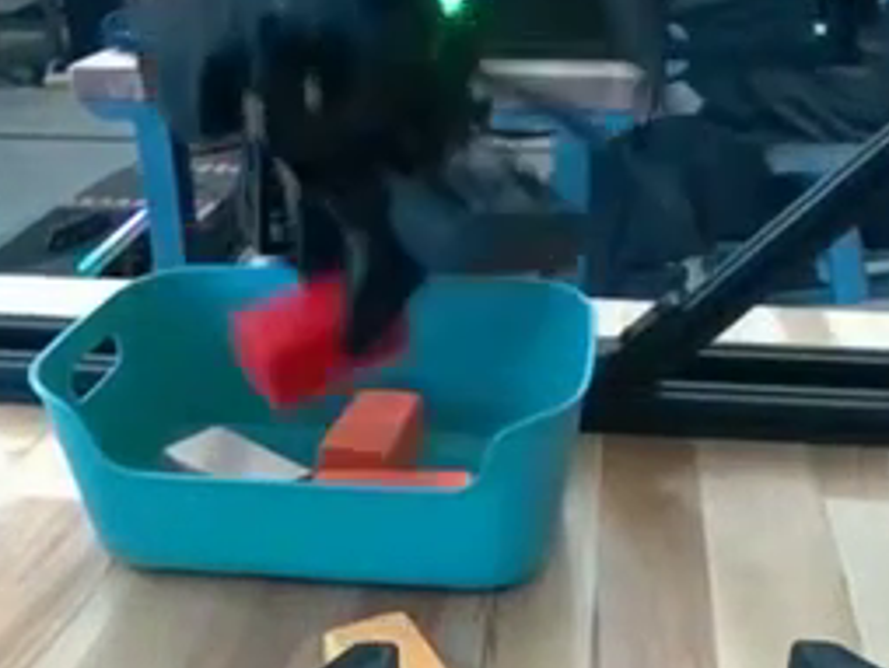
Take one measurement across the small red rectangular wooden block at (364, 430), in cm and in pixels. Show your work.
Actual size ≈ 4.0 cm
Opposite edges: (327, 430), (421, 430)
Size in the image = 421 − 327 = 94 px
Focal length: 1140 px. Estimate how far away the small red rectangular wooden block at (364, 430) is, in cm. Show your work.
Distance = focal length × actual size ÷ size in the image = 1140 × 4.0 ÷ 94 = 48.5 cm
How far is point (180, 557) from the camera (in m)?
0.426
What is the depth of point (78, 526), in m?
0.470
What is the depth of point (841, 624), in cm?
41.3
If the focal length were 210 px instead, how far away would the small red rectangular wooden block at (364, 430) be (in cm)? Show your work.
Distance = focal length × actual size ÷ size in the image = 210 × 4.0 ÷ 94 = 8.9 cm
